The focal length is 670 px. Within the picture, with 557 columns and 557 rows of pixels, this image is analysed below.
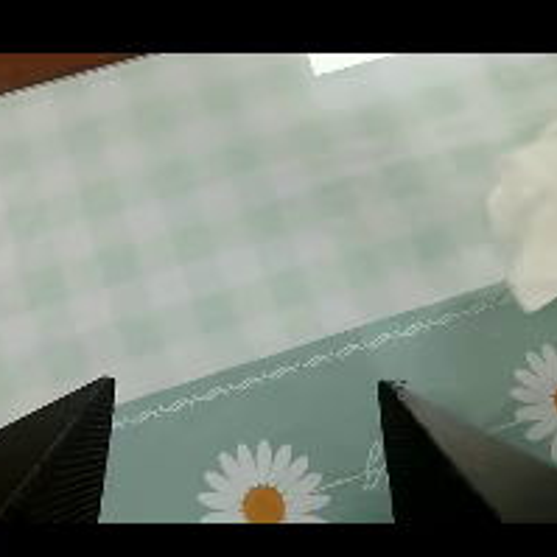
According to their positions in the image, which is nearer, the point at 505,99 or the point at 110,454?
the point at 110,454

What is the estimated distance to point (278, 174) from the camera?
2.353 feet

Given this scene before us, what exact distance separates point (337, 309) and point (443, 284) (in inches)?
4.41

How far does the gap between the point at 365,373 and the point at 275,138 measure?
27.2 centimetres

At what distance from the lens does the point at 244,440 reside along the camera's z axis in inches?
24.42

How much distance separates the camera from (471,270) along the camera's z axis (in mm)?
691

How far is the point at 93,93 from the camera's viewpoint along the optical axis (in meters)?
0.743

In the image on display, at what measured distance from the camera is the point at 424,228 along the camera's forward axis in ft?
2.310

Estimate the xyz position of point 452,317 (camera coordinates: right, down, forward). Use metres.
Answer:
(0.172, 0.039, 0.673)

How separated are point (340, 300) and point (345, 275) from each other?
0.091ft

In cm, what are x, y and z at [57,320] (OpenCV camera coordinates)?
(-21.7, 4.1, 65.3)

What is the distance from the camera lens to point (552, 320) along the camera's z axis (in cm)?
67.7

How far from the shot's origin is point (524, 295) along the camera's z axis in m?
0.685

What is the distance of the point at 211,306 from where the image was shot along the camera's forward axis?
66.4cm

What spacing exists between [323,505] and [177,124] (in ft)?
1.386

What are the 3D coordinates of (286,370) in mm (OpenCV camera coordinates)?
(8, 89, 645)

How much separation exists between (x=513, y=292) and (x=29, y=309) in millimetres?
484

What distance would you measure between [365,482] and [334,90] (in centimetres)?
42.1

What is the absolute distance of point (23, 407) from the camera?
62.4 centimetres
